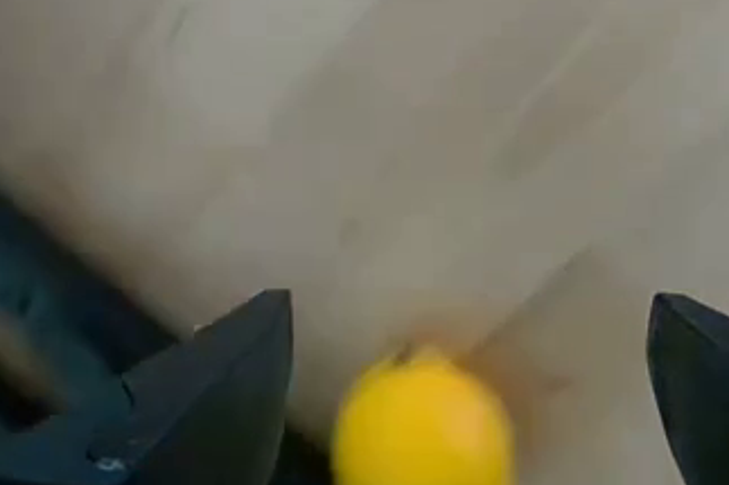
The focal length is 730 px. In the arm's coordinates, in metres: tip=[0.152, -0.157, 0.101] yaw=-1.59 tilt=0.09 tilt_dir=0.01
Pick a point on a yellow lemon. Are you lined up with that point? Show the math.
Yellow lemon: at (423, 456)
Where the gripper would land: (416, 158)
Gap right in the image: about 0.001 m
Gap up in the image: about -0.076 m
Image right, in the arm's axes = (cos(yaw), sin(yaw)) = (cos(-1.59), sin(-1.59)) = (-0.019, -1.000)
Image up, in the arm's axes = (-sin(yaw), cos(yaw)) = (1.000, -0.019)
Move = gap right * image right + gap up * image up = 0.001 * (-0.019, -1.000) + (-0.076) * (1.000, -0.019) = (-0.076, 0.000) m
Target = tip + move = (0.152, -0.157) + (-0.076, 0.000) = (0.076, -0.157) m
Length of the move = sqrt((-0.076)^2 + 0.000^2) = 0.076 m
Lined up (within 0.02 m)? 0.076 >= 0.02, so no
